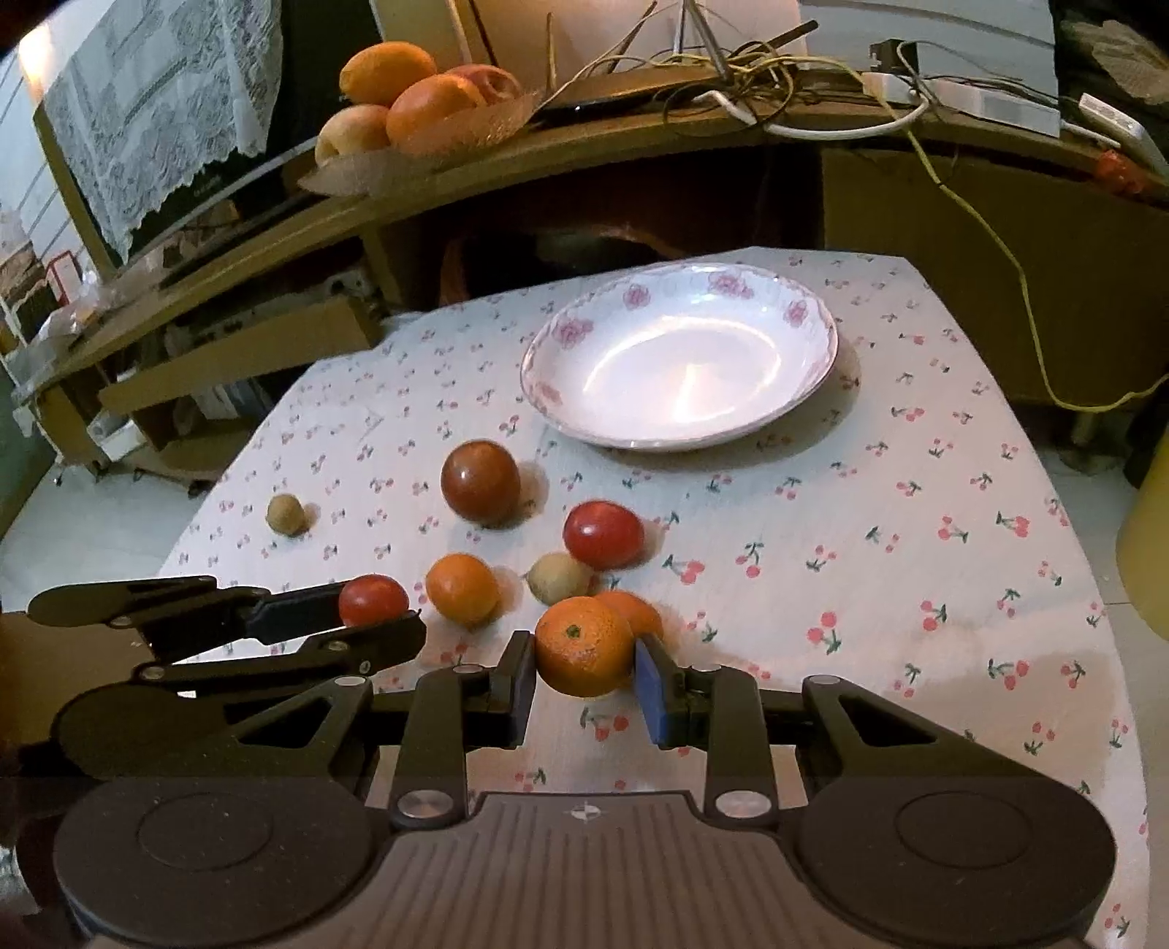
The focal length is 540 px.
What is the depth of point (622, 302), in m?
0.349
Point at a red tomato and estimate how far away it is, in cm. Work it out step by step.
Location: (603, 535)
Edges: (562, 536), (646, 536)
Apparent span = 646 − 562 = 84 px
True span ≈ 3.6 cm
Distance = focal length × true span ÷ apparent span = 540 × 3.6 ÷ 84 = 23.1 cm
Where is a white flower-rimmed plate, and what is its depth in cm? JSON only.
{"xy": [556, 333], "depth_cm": 33.3}
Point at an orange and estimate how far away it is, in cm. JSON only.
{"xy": [583, 643], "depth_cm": 13.3}
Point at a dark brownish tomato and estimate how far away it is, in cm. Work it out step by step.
Location: (481, 482)
Edges: (481, 439), (481, 526)
Apparent span = 526 − 439 = 87 px
True span ≈ 4.3 cm
Distance = focal length × true span ÷ apparent span = 540 × 4.3 ÷ 87 = 26.7 cm
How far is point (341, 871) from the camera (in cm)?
4.1
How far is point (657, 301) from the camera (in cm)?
34.8
